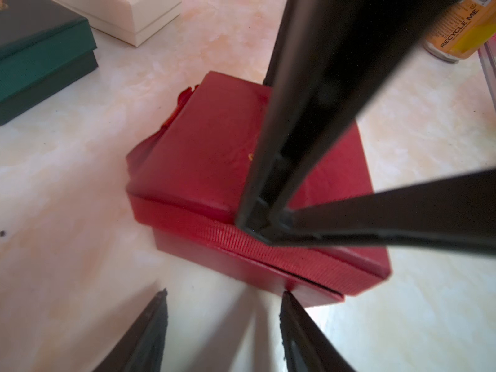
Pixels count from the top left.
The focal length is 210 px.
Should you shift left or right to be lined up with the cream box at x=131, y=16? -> Left
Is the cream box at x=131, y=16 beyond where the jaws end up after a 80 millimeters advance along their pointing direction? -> Yes
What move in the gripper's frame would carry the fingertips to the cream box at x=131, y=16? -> Left: 76 millimeters, then up: 124 millimeters, then forward: 146 millimeters
